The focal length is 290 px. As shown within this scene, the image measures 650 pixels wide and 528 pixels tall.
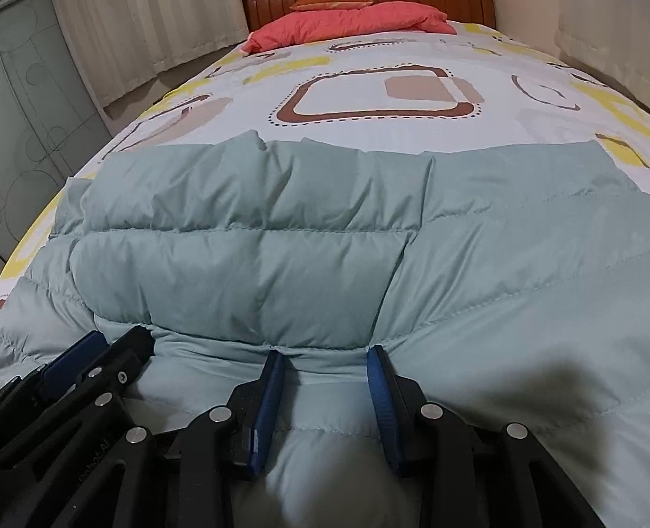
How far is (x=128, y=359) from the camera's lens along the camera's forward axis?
4.06 inches

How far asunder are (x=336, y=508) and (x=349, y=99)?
0.379 m

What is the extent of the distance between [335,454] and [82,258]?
6.51 inches

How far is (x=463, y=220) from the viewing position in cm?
12.0

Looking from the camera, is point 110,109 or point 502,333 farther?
point 110,109

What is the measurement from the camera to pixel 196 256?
4.26 inches

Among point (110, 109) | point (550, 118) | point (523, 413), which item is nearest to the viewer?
point (523, 413)

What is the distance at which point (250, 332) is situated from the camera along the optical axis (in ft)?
0.366

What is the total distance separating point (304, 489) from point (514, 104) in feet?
1.407

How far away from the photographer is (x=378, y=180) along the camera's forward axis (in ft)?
0.424

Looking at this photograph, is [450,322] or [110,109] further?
[110,109]

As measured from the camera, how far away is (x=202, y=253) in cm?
10.8

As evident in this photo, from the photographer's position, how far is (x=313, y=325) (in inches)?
4.39

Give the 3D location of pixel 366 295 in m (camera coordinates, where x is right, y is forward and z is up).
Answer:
(0.016, 0.111, -0.012)

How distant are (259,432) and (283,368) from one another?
0.037 m

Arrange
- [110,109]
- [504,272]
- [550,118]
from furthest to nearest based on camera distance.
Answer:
[110,109] → [550,118] → [504,272]

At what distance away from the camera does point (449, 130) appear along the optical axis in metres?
0.237

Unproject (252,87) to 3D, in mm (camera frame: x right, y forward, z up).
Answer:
(-135, 465, 335)

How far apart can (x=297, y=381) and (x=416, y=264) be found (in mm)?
68

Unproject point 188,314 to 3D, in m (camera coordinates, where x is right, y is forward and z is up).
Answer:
(-0.058, 0.112, -0.020)

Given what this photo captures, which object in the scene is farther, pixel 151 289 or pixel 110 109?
pixel 110 109

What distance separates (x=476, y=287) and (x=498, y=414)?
0.162 ft

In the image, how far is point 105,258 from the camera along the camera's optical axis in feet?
0.394
